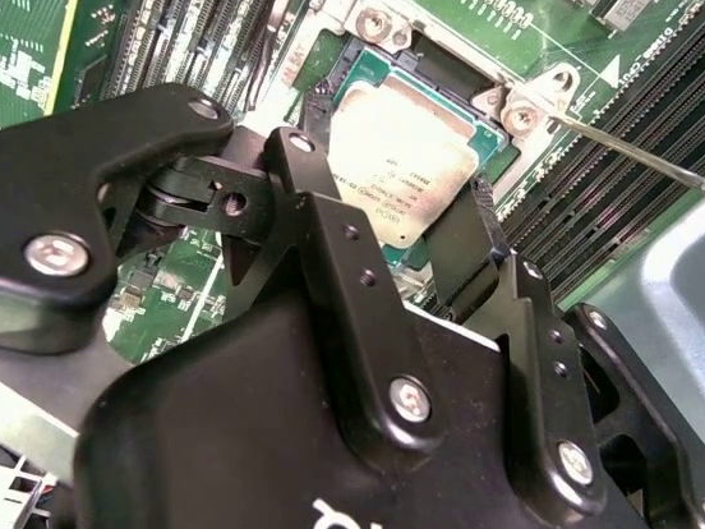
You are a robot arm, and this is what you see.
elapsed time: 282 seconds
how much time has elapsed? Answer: 282 seconds
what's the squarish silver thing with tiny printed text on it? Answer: a cpu
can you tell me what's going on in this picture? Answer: a black robotic gripper is reaching over a green motherboard, with its fingers around a processor at the socket.
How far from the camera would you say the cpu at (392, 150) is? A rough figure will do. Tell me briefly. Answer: Relative to the camera, the cpu at (392, 150) sits at a depth of 5 in.
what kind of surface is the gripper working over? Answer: a green computer motherboard
